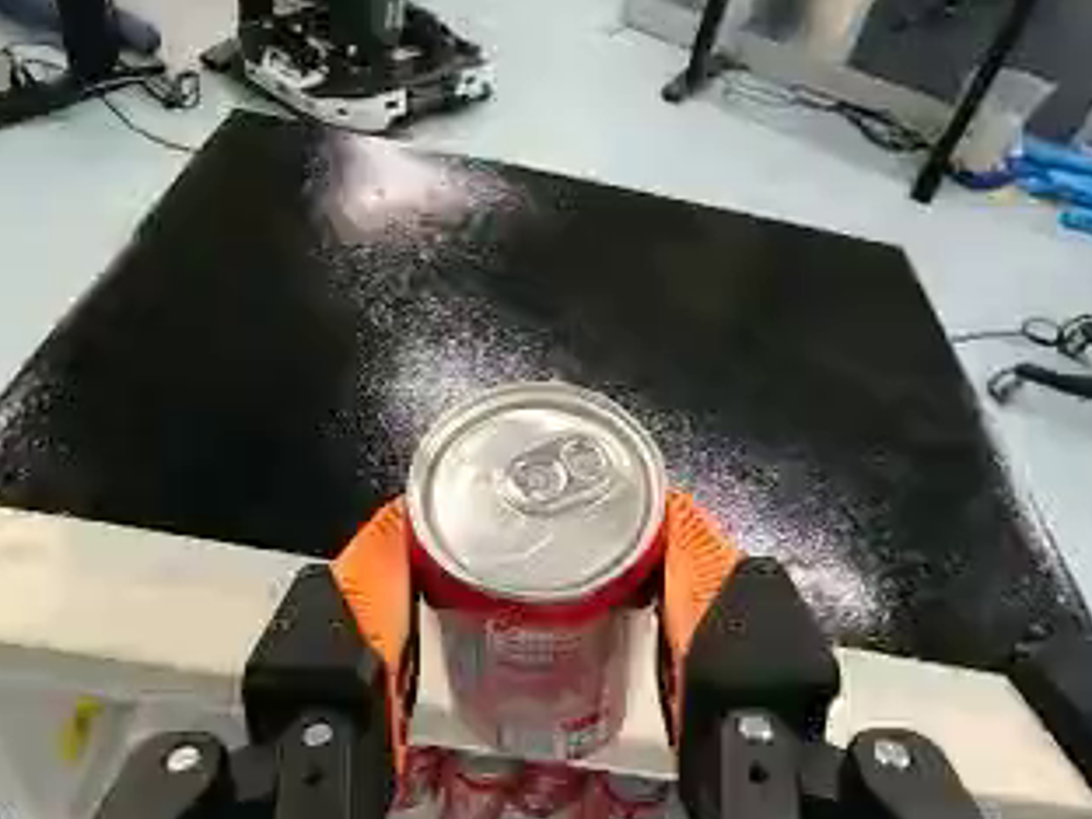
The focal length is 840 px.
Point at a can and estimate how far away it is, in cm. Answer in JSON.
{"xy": [540, 484], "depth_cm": 19.6}
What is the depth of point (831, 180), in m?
2.65
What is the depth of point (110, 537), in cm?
29.6
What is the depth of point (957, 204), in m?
2.70
